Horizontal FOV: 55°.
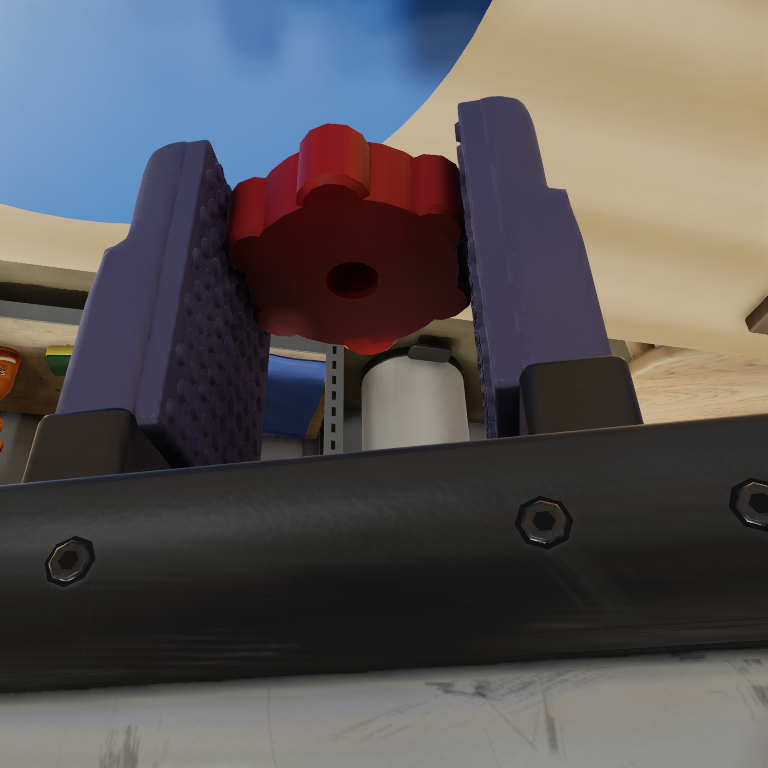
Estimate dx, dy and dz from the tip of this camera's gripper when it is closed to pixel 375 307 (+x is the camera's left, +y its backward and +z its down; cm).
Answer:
(-0.4, 0.4, 1.7)

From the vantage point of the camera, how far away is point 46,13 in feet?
0.483

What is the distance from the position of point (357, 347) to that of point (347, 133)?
1.55 inches

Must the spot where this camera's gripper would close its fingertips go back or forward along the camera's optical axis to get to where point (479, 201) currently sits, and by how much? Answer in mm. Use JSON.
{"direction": "back", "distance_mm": 31}

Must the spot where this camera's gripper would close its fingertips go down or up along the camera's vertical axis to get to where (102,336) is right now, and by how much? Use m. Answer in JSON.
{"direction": "down", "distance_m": 0.024}

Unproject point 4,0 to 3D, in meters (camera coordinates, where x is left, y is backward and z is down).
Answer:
(0.075, -0.145, -0.075)

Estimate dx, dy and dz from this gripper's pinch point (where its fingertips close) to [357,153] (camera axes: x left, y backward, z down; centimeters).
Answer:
(-0.2, 2.1, -0.3)

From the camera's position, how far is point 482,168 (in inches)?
3.97

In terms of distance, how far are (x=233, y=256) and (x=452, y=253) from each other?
3.4 centimetres

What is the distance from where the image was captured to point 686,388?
1044 mm

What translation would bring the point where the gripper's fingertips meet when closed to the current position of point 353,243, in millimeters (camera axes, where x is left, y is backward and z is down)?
(-1, 16, 9)

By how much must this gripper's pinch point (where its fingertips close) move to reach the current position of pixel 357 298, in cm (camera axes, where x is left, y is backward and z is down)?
(-0.1, 0.6, 1.6)

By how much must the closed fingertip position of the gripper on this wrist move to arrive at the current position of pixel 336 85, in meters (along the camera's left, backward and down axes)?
(0.005, -0.034, -0.036)

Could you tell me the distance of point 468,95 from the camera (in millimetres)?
226

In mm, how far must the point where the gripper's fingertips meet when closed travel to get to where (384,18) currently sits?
50

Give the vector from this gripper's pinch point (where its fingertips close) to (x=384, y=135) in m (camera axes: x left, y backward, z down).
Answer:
(-0.005, -0.045, -0.029)

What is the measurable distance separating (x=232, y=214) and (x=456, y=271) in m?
0.036

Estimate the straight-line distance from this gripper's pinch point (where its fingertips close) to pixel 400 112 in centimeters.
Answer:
5.2

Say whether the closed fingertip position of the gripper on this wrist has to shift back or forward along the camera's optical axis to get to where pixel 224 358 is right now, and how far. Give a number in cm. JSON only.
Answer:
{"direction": "back", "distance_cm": 1.9}

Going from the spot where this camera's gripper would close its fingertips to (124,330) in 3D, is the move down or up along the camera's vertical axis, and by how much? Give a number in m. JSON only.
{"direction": "down", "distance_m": 0.023}
